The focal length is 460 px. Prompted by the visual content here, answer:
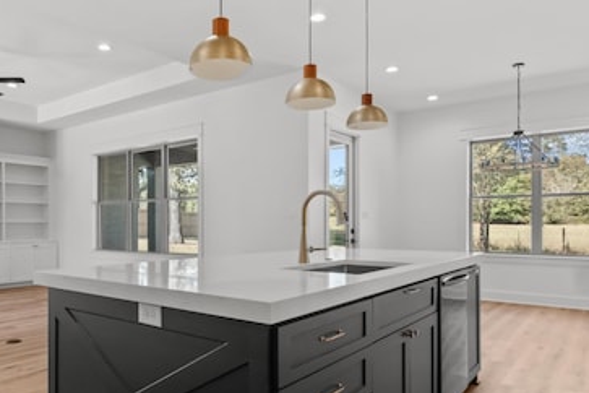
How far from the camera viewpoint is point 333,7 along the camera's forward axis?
414 cm

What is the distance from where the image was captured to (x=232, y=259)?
2581 mm

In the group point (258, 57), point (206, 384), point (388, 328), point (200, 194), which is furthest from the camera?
point (200, 194)

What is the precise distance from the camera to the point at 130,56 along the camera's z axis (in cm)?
552

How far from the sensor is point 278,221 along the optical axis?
5641 mm

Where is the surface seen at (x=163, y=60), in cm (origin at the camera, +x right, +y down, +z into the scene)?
(-164, -165, 574)

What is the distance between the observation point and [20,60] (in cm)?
548

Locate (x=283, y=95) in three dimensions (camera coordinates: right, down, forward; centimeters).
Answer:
(-17, -119, 572)

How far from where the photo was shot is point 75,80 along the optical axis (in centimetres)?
637

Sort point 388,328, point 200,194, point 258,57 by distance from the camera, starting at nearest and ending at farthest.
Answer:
point 388,328 → point 258,57 → point 200,194

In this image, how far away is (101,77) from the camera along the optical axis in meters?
6.29

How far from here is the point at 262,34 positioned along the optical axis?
456 centimetres

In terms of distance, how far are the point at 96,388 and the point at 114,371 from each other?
0.47 feet

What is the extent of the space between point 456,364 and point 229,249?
3.82m

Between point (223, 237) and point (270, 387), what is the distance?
501 centimetres

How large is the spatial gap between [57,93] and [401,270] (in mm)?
6674

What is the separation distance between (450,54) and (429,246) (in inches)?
124

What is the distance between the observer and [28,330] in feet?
14.6

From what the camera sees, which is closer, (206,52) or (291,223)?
(206,52)

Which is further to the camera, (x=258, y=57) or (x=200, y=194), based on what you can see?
(x=200, y=194)

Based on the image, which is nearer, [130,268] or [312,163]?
[130,268]

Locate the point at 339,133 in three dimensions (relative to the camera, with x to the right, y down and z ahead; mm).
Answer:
(552, -790, 6336)

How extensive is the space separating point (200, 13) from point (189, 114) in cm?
254
